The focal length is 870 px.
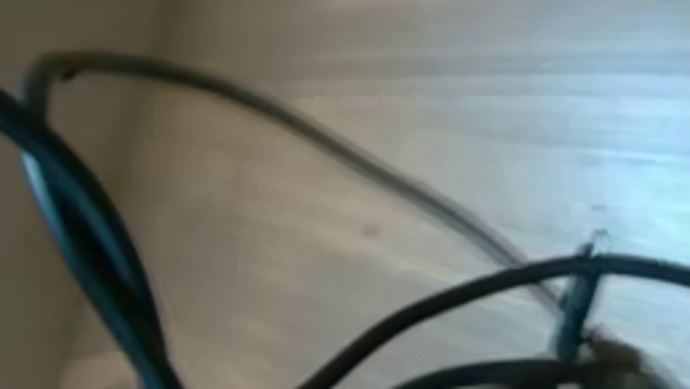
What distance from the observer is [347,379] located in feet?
1.948

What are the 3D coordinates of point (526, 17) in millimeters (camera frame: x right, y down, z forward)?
(115, -111, 535)

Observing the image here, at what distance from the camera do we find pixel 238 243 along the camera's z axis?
0.749 m

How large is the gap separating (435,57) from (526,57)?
8.7cm

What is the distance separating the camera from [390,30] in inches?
25.43

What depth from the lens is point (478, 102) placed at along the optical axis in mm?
553

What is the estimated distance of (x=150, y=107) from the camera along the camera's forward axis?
0.956m

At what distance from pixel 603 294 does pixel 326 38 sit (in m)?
0.358

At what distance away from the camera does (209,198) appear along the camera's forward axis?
31.90 inches

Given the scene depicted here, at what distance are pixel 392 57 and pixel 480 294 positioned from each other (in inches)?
8.12

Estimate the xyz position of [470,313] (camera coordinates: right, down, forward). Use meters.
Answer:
(0.077, 0.072, 0.515)

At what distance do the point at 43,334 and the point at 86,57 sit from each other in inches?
11.62

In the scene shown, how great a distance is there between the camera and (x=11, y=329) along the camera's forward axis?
948mm

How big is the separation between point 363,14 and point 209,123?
0.227 meters

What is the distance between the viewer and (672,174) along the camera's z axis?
1.389ft

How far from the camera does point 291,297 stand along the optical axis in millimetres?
670

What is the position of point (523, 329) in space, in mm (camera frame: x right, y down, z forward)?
(102, 76, 479)

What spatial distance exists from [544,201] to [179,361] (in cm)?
41.7
